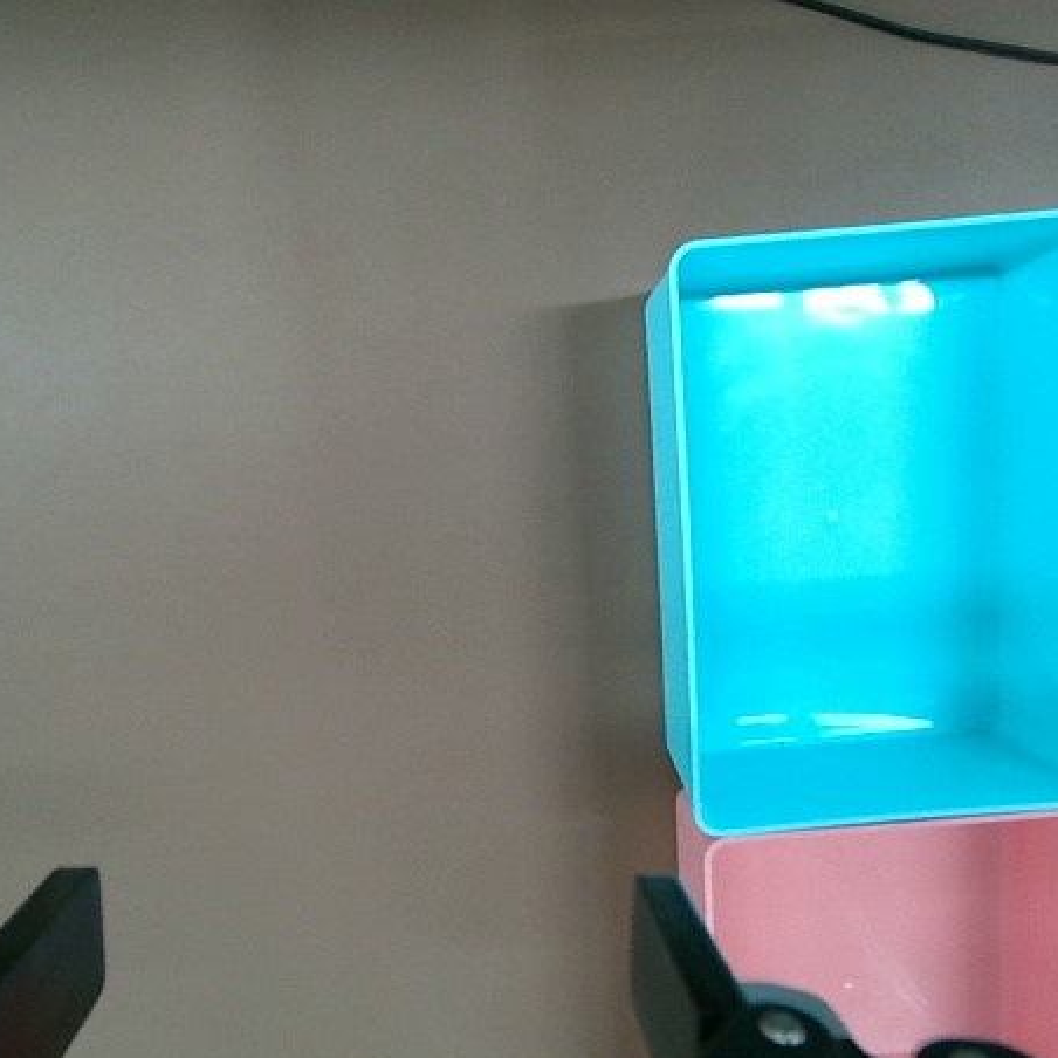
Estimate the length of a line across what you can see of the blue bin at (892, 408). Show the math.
True span ≈ 32.0 cm
Edge pixels: (890, 225), (922, 818)
Span in pixels = sqrt((922 - 890)^2 + (818 - 225)^2) = 594 px
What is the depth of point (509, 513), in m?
0.575
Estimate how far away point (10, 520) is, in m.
0.577
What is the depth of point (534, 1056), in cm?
62.6
